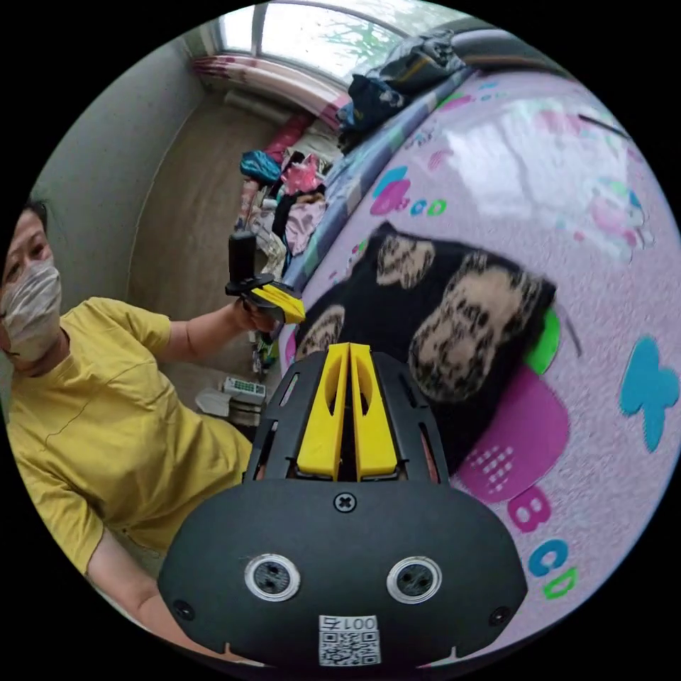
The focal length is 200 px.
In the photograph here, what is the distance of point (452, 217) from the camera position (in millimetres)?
245

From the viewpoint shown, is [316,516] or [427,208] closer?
[316,516]

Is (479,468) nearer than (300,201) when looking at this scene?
Yes

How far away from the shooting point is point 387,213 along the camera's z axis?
1.319ft

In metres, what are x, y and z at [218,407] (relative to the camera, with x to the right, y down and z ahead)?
(-1.727, 0.835, 2.420)

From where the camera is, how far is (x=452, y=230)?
24.2cm

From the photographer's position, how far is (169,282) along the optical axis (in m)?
2.137

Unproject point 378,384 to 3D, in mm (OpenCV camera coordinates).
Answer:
(17, 17, 91)

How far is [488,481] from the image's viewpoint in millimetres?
129

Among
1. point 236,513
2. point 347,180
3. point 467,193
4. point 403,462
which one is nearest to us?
point 236,513

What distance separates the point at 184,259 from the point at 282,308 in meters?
2.939

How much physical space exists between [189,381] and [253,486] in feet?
12.020

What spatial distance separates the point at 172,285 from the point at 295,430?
3.315 meters

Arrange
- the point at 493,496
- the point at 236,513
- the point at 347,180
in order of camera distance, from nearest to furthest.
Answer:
the point at 236,513 → the point at 493,496 → the point at 347,180

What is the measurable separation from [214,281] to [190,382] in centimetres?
168.0

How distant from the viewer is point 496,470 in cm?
12.7

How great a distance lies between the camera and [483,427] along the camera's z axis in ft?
0.497

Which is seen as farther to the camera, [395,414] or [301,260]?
[301,260]

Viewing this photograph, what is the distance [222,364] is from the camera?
123.30 inches

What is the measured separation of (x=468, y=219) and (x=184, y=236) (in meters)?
3.044

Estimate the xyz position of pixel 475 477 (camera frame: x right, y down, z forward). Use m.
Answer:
(0.126, 0.123, 0.140)

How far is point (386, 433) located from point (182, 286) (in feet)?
10.701

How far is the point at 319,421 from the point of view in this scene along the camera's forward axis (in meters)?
0.074
